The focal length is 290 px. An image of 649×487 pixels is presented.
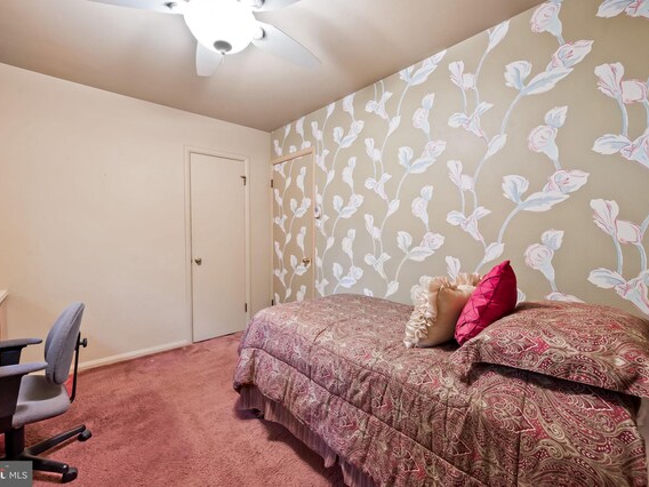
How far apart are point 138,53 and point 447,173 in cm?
240

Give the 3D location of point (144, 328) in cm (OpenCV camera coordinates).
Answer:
(-182, 86, 289)

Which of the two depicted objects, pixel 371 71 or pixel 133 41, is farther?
pixel 371 71

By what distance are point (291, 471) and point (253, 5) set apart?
7.78ft

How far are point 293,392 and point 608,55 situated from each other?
242 cm

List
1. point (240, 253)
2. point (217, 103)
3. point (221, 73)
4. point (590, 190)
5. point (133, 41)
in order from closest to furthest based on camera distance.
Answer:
point (590, 190), point (133, 41), point (221, 73), point (217, 103), point (240, 253)

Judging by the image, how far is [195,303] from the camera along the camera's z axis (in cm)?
322

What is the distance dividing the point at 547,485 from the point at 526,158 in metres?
1.66

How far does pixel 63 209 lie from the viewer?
2461 millimetres

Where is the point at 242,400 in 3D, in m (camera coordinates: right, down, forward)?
(-0.55, 1.06, 1.94)

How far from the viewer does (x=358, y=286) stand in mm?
2788

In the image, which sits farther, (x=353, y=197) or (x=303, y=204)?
(x=303, y=204)

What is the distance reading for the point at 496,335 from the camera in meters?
1.05

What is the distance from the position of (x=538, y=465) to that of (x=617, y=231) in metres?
1.33

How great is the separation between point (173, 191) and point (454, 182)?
2699 millimetres

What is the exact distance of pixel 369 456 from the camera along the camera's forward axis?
1.20 meters

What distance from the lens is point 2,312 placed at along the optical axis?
218 centimetres

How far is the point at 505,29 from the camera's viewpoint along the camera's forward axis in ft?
6.01

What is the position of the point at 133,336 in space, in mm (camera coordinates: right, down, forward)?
(-1898, 924, 2823)

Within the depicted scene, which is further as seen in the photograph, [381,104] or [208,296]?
[208,296]

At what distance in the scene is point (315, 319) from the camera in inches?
70.5

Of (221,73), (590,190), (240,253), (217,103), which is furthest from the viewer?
(240,253)

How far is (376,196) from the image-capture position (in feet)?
8.53
